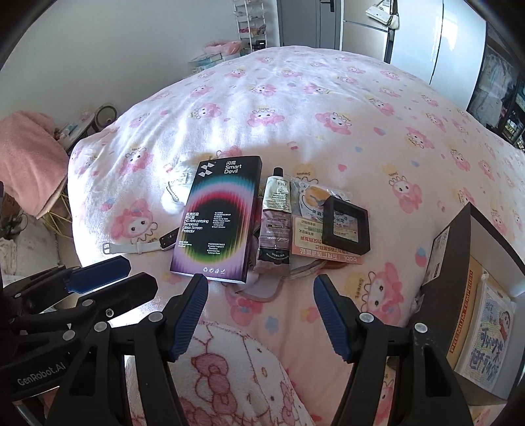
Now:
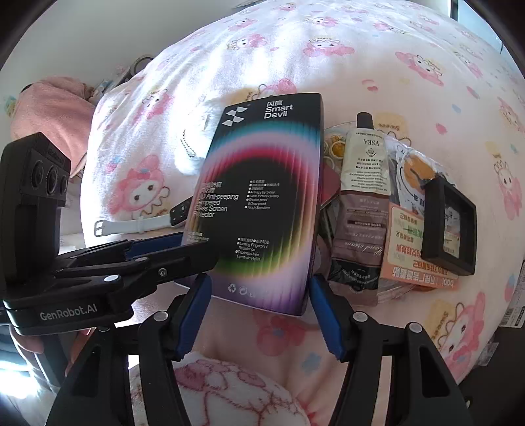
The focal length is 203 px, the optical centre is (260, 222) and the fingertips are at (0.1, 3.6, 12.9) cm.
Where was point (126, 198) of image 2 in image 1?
[124, 228]
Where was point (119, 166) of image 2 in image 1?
[115, 206]
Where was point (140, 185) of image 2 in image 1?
[135, 220]
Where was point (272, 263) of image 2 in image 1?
[226, 254]
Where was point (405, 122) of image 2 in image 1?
[314, 169]
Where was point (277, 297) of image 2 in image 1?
[229, 271]
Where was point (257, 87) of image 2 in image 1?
[215, 153]
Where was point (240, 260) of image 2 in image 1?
[209, 254]
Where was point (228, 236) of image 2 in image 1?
[203, 242]
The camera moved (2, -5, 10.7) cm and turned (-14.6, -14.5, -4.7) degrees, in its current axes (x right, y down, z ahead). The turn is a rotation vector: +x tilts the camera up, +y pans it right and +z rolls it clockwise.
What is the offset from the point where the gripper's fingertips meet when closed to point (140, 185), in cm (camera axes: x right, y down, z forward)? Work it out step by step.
In image 1: (135, 220)
Lens distortion: too large to triangulate
Depth ≈ 21.3 cm
Right of the camera ≈ -14.5 cm
Down from the camera ≈ -4.5 cm
From the fingertips = (right, down, depth) − fingertips = (-14.5, -4.5, 21.3) − (0.1, 3.6, 12.9) = (-14.6, -8.1, 8.4) cm
Would closing now pinch that exact spot? no
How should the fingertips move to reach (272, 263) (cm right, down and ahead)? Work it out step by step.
In image 1: (226, 254)
Lens distortion: small
With the camera's turn undone = (226, 254) rotated by (14.6, 14.5, 4.7) degrees = (278, 201)
Parallax in y = 201 − 263 = -62 px
Pixels from centre = 201 − 222 = -21 px
Depth = (focal length × move down − pixels from centre × move ahead) ÷ parallax = (203 × (-5) − (-21) × 10.7) ÷ (-62) = (-1015 − (-224.7)) ÷ (-62) = -790.3 ÷ (-62) = 12.7 cm
Right of the camera = (x − centre x) × depth ÷ focal length = (272 − 260) × 12.7 ÷ 203 = 0.8 cm
Down from the camera = (y − centre y) × depth ÷ focal length = (263 − 222) × 12.7 ÷ 203 = 2.6 cm
From the fingertips = (right, down, depth) − fingertips = (0.8, 2.6, 12.7) − (0.1, 3.6, 12.9) = (0.7, -1.0, -0.2) cm
Would closing now pinch that exact spot? maybe
